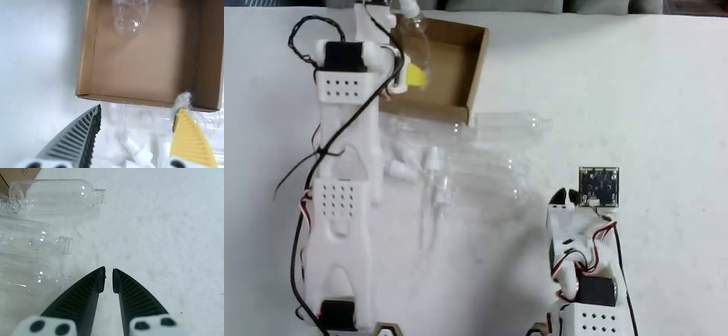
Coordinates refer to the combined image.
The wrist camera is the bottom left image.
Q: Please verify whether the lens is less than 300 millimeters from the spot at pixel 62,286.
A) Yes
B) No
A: A)
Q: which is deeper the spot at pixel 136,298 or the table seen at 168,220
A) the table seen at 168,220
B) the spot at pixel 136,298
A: A)
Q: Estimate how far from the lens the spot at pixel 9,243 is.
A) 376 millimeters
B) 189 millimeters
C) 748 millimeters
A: B)
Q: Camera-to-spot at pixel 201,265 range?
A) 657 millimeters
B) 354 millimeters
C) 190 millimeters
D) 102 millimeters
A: C)
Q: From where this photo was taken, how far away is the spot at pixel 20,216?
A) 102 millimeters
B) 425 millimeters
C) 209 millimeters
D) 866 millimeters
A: C)
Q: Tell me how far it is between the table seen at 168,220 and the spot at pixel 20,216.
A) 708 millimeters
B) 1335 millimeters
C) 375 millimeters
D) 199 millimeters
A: D)
